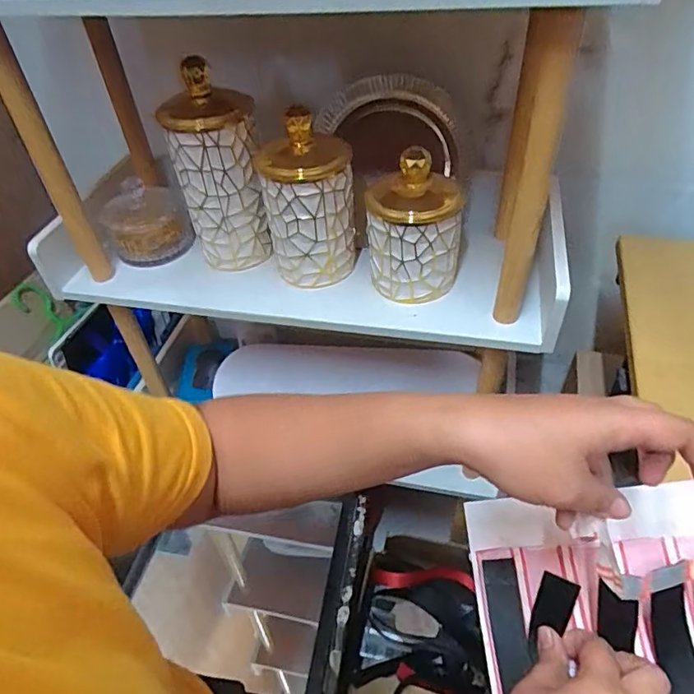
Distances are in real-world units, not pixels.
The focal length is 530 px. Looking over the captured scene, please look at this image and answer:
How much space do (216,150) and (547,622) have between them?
53.4 cm

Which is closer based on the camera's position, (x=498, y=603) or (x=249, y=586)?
(x=498, y=603)

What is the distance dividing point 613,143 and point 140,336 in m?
0.808

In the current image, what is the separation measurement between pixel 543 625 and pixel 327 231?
16.66 inches

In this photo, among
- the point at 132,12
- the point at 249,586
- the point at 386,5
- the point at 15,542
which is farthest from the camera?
the point at 249,586

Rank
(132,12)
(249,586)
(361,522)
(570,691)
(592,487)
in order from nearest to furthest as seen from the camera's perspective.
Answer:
(592,487) < (570,691) < (132,12) < (361,522) < (249,586)

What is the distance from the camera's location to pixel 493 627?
0.393 meters

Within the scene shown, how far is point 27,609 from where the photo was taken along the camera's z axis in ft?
0.664

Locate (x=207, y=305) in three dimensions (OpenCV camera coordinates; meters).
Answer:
(-0.165, -0.049, 0.626)

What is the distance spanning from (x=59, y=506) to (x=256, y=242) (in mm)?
481

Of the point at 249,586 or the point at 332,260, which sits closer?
the point at 332,260

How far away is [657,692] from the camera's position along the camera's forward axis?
32.6 centimetres

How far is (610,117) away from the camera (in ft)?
2.272

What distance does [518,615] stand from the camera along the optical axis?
395 millimetres

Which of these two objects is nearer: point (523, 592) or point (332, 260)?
point (523, 592)

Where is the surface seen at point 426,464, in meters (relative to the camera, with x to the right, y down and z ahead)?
(0.047, 0.070, 0.316)

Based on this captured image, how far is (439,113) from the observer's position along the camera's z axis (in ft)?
2.239

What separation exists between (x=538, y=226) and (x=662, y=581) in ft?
1.009

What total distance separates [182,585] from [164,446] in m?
1.740

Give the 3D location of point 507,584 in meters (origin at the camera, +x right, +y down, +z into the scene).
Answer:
(0.123, 0.181, 0.404)

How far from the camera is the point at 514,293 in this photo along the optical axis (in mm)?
539

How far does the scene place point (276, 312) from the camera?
0.602m

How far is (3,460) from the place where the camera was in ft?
0.677
